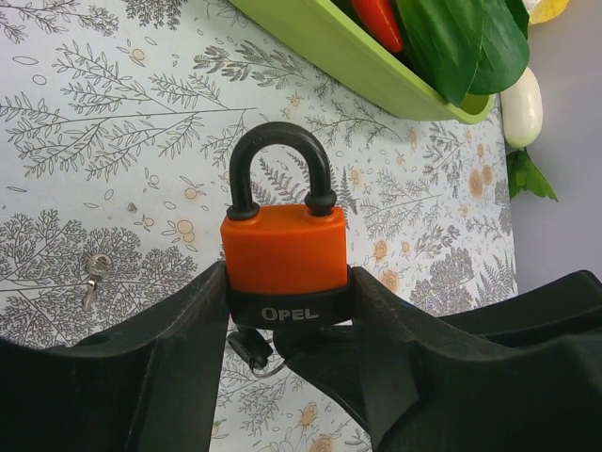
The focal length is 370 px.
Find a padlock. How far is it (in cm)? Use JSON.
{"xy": [285, 251], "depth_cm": 12.1}
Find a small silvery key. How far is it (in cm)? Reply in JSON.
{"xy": [99, 264], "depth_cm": 22.2}
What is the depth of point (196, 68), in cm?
26.6
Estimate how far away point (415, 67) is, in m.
0.318
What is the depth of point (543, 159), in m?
0.585
